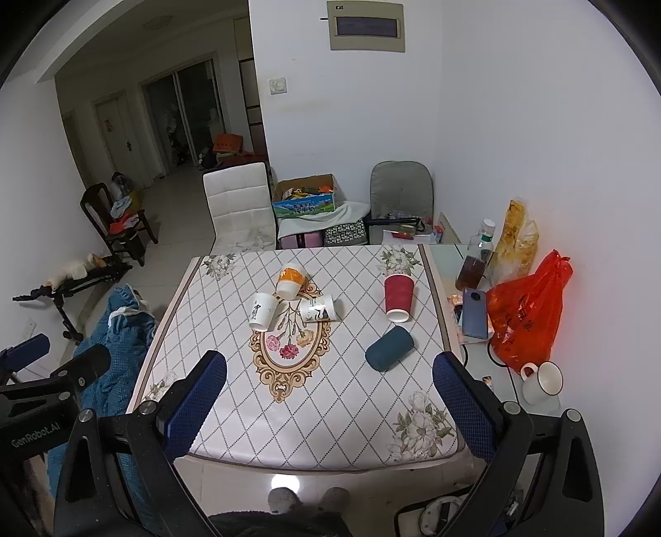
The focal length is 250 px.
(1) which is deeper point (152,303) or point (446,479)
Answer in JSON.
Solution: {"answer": "point (152,303)"}
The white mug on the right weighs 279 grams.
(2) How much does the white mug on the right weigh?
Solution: The white mug on the right weighs 279 grams.
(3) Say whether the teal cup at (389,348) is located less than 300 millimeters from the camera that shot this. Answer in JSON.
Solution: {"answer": false}
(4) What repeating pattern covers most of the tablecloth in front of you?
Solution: It has a diamond lattice pattern made of dark lines on a white background.
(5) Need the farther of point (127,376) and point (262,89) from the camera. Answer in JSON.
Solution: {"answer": "point (262,89)"}
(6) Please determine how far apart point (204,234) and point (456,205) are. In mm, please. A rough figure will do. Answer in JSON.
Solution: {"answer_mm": 2256}
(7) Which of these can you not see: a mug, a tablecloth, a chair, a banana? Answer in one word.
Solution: Banana
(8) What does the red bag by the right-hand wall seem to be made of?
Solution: Thin plastic
